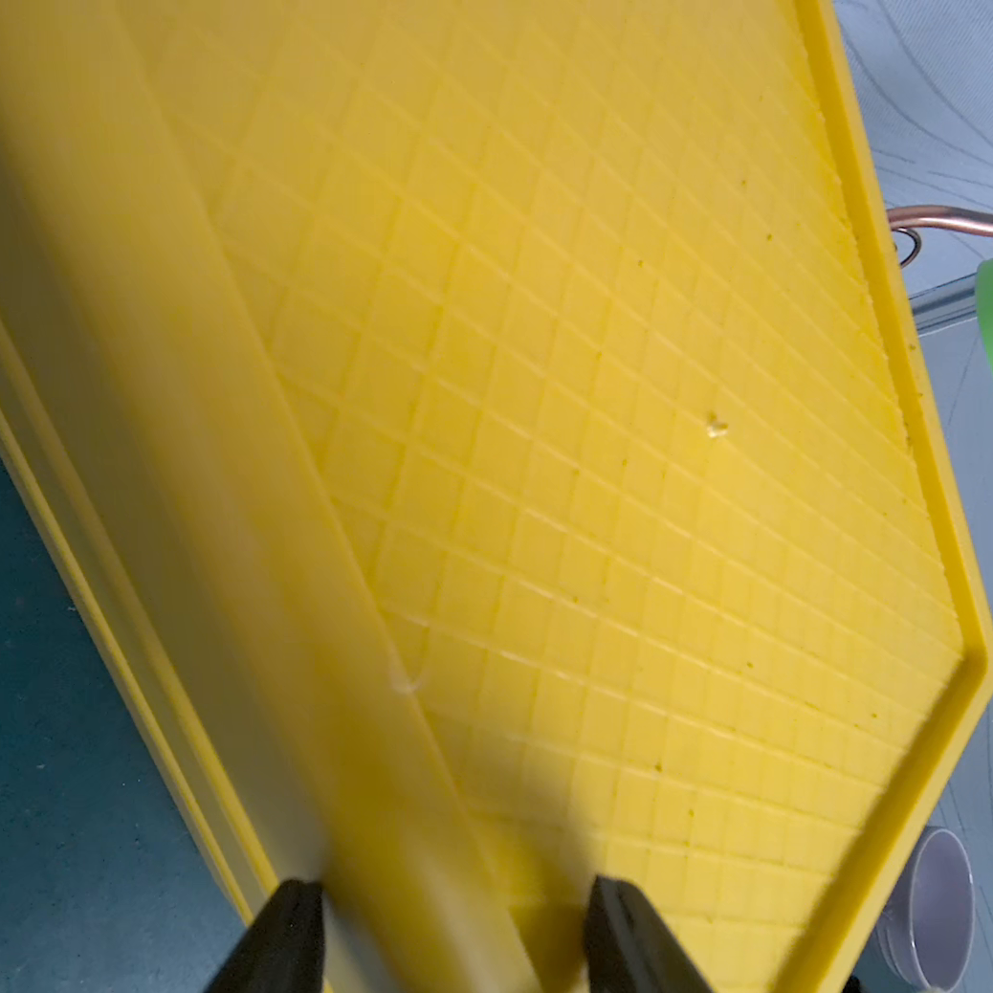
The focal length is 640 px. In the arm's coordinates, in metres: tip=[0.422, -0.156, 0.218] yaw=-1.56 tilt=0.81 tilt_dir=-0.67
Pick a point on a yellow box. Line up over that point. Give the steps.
Yellow box: at (432, 332)
Where the gripper would land: (463, 920)
Error right in the image: about -0.015 m
Error up in the image: about 0.076 m
Image right, in the arm's axes = (cos(yaw), sin(yaw)) = (cos(-1.56), sin(-1.56)) = (0.011, -1.000)
Image up, in the arm's axes = (-sin(yaw), cos(yaw)) = (1.000, 0.011)
Move = error right * image right + error up * image up = -0.015 * (0.011, -1.000) + 0.076 * (1.000, 0.011) = (0.076, 0.016) m
Goal = tip + move = (0.422, -0.156) + (0.076, 0.016) = (0.498, -0.140) m
Length of the move = sqrt(0.076^2 + 0.016^2) = 0.078 m
Lined up before the move (within 0.02 m)? 0.078 >= 0.02, so no
